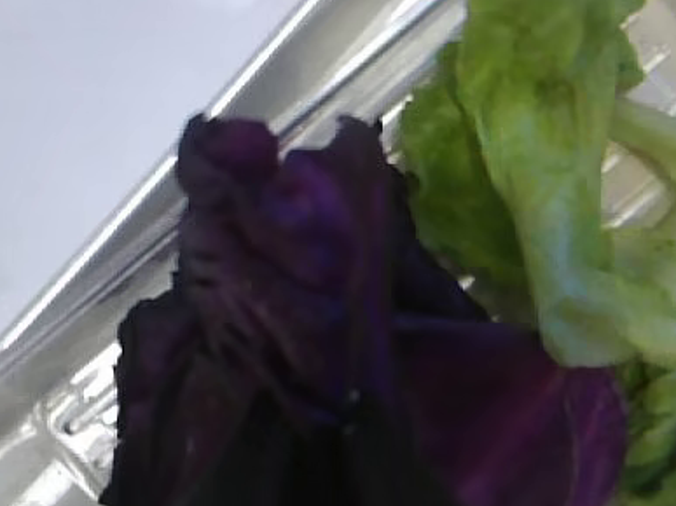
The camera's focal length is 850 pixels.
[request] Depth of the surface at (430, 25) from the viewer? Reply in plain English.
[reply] The range from the camera to the surface at (430, 25) is 187 mm.
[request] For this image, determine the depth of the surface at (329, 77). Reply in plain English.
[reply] The depth of the surface at (329, 77) is 188 mm.
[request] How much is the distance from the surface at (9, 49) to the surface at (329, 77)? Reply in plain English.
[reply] The direct distance between the surface at (9, 49) and the surface at (329, 77) works out to 73 mm.
